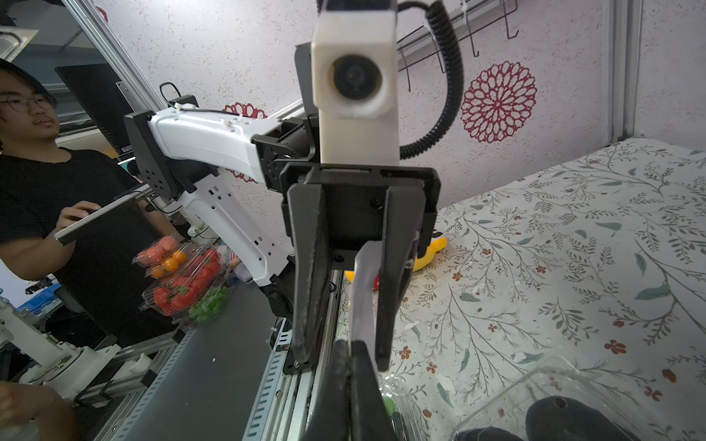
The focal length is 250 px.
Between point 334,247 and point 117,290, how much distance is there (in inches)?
40.04

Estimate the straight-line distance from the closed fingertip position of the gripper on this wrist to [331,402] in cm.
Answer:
3.1

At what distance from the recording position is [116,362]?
77.2 cm

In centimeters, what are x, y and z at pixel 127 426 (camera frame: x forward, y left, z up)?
(53.9, 48.8, -42.9)

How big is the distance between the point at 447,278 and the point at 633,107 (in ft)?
1.872

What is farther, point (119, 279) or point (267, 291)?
point (119, 279)

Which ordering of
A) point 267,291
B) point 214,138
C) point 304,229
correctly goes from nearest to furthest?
point 304,229, point 214,138, point 267,291

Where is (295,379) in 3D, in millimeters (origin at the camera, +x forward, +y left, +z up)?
(440, 98, -272)

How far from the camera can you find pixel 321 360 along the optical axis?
445 millimetres

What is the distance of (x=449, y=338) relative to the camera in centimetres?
37.6

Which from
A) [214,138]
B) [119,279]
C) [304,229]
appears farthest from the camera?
[119,279]

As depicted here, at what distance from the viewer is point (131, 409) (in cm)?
58.1

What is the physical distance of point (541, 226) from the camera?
1.523 ft

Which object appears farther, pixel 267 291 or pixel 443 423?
pixel 267 291

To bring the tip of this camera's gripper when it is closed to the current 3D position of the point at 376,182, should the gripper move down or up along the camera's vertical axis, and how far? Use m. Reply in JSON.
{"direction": "up", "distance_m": 0.068}

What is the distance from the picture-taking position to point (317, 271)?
0.405 ft

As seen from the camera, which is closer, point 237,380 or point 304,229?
point 304,229

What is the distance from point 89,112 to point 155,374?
0.652m

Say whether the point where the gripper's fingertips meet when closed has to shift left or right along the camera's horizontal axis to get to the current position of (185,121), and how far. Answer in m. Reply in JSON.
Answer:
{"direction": "left", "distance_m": 0.201}

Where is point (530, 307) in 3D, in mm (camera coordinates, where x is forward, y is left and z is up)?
(360, -264, -124)

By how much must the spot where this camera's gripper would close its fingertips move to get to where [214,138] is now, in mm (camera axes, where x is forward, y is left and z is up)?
(186, 156, 133)

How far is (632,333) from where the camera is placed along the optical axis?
0.287m

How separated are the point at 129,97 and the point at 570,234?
1.103 metres

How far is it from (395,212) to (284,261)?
1.211 ft

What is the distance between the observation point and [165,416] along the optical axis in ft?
1.677

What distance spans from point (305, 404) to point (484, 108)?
69.8 cm

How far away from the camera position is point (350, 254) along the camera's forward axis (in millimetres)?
158
